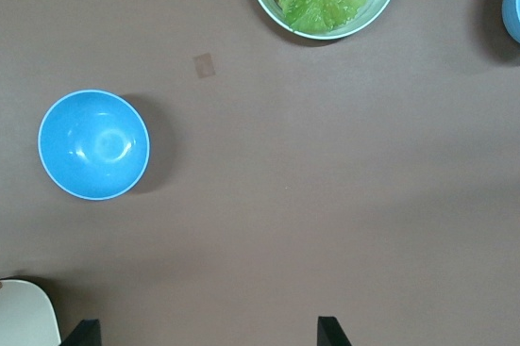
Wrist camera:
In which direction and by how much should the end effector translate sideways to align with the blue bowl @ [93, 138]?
177 mm left.

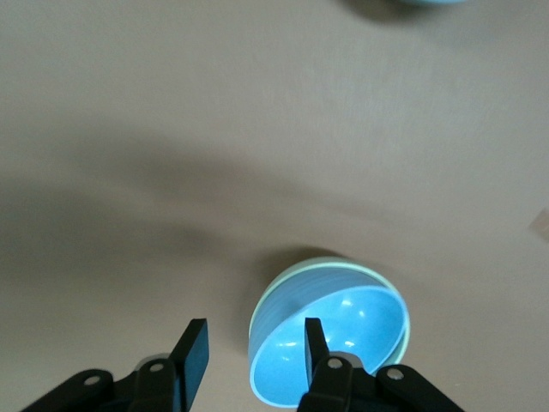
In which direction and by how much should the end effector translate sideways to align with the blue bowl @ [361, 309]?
84 mm right.

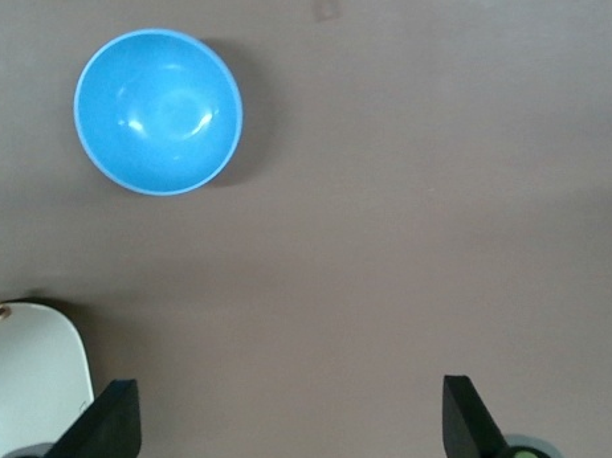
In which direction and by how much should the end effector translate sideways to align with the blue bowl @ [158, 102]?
140 mm left.

